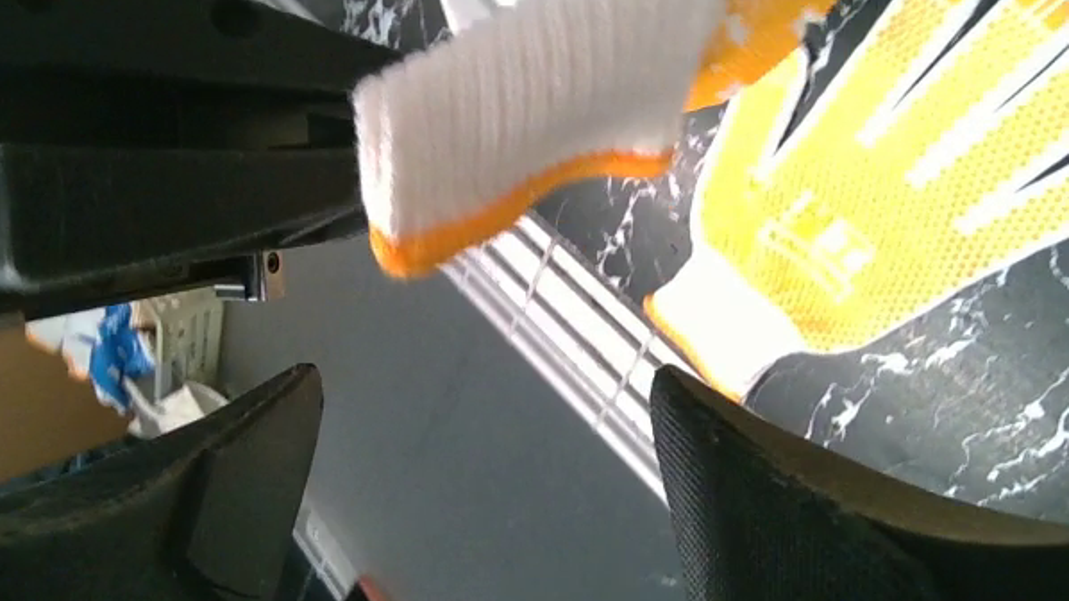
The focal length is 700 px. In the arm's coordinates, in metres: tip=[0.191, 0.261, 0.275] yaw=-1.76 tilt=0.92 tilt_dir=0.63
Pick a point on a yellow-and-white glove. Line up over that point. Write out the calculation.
Yellow-and-white glove: at (846, 224)
Where the gripper would land: (867, 215)
Gap right in the picture ≈ -0.009 m
Gap up in the picture ≈ -0.006 m
Picture right, in the arm's axes = (cos(yaw), sin(yaw)) = (cos(-1.76), sin(-1.76)) = (-0.188, -0.982)
Picture up, in the arm's axes = (-sin(yaw), cos(yaw)) = (0.982, -0.188)
Move = gap right × picture right + gap up × picture up = -0.009 × (-0.188, -0.982) + (-0.006) × (0.982, -0.188) = (-0.004, 0.010) m
New position = tip + move = (0.191, 0.261) + (-0.004, 0.010) = (0.187, 0.271) m
Distance to move = √((-0.004)² + 0.010²) = 0.011 m
Lined up already (within 0.02 m)? 0.011 < 0.02, so yes
